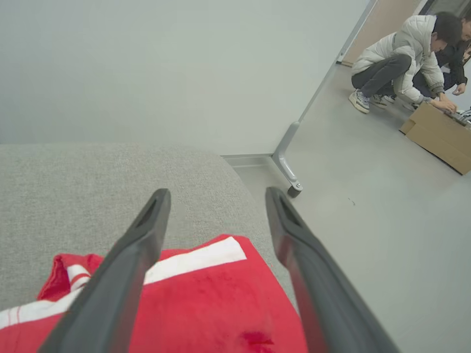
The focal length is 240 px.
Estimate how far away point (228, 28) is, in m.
0.570
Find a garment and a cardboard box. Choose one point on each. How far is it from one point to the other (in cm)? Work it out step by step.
Garment: at (407, 42), depth ≈ 168.4 cm
Cardboard box: at (431, 129), depth ≈ 179.7 cm
Offset across the image ≈ 67.4 cm
Depth offset = 179.7 − 168.4 = 11.3 cm
Total distance = √(offset across the image² + depth offset²) = √(67.4² + 11.3²) = 68.3 cm
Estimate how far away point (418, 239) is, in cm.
111.8
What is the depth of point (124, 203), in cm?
28.5
